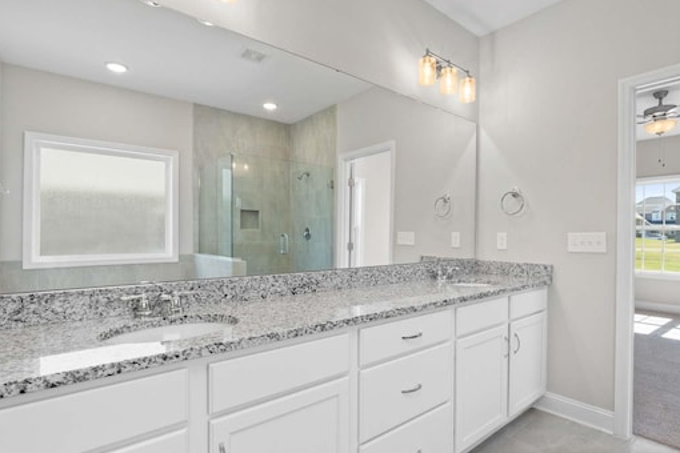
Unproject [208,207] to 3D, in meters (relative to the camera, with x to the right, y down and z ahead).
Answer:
(-0.54, -0.08, 1.67)

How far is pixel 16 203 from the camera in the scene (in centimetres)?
134

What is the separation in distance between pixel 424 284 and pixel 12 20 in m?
2.03

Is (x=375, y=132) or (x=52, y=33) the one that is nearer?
(x=52, y=33)

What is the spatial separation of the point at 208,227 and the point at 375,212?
0.99 m

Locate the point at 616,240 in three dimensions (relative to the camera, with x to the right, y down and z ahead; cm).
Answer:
(156, 8, 209)

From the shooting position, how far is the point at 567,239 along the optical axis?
2310mm

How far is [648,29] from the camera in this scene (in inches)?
80.1

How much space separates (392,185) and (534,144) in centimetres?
100

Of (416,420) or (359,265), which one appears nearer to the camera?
(416,420)

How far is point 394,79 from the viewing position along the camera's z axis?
2.35 metres

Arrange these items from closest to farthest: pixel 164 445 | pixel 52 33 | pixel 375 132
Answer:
pixel 164 445, pixel 52 33, pixel 375 132

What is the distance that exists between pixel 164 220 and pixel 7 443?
89cm

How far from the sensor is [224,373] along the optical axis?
1.07 metres

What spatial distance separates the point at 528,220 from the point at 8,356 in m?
2.57

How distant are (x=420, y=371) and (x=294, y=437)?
61 cm

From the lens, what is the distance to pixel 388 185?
2376 millimetres

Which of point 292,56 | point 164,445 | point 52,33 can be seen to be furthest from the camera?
point 292,56

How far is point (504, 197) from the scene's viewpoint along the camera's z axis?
2.65 metres

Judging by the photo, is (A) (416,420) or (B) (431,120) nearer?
(A) (416,420)

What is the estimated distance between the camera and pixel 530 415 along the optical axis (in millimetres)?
2342

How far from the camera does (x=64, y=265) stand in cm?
139

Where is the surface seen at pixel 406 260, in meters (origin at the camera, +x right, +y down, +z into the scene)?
(0.42, 0.22, 2.43)
